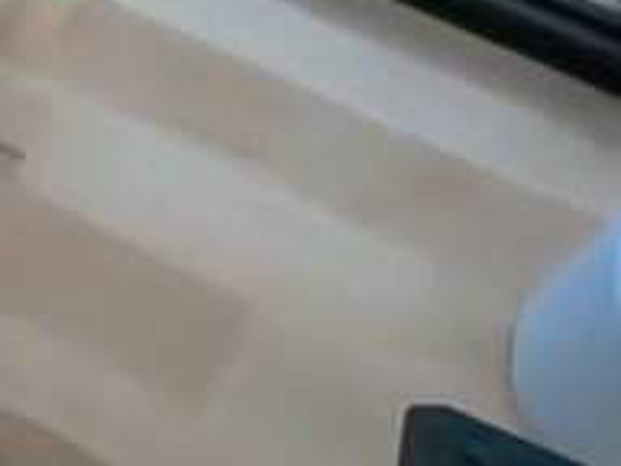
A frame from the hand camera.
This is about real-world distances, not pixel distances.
The Euclidean distance from the point at column 8, row 237 to the point at column 11, row 428 measures 6.8 cm.
The Euclidean distance from the point at column 451, row 441 to the point at column 370, row 461 measures 25.9 cm.
The Euclidean distance from the point at column 208, row 406 to the point at column 341, row 428 measures 4.4 cm.
As for the point at column 341, row 428 and the point at column 451, row 441, the farther away is the point at column 341, row 428.
In camera coordinates, the point at column 11, row 428 has a depth of 33.1 cm.
Checking the point at column 305, row 79 against the point at column 208, row 406, the farther from the camera turns out to be the point at column 305, row 79.
The point at column 370, row 461 sits 35.6 cm from the camera.
